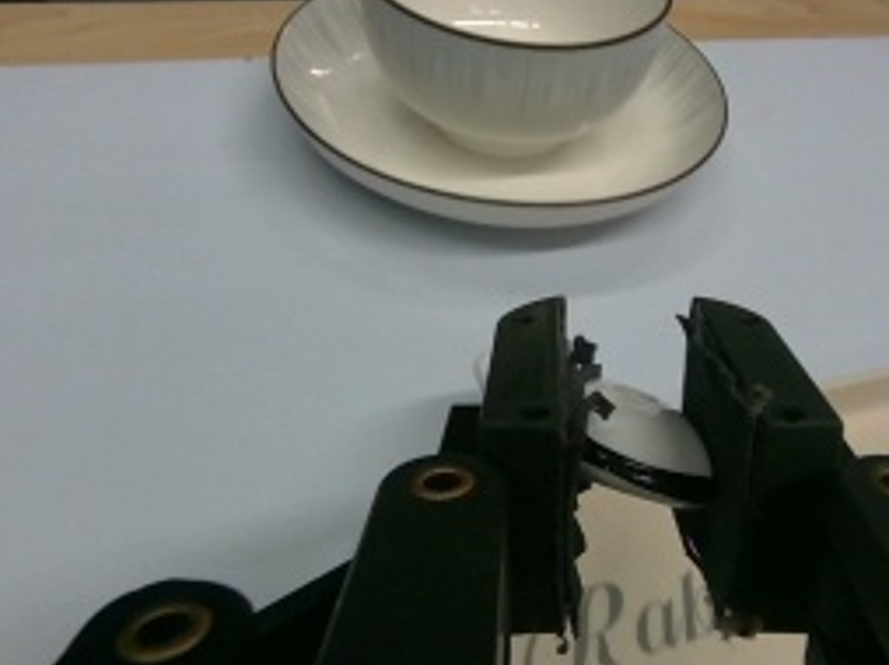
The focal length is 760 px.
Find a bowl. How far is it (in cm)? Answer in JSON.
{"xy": [512, 5], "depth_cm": 31.9}
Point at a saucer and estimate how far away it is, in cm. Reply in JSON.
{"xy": [610, 173], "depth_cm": 30.9}
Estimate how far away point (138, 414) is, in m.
0.215
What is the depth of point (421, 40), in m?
0.242
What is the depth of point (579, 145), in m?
0.318
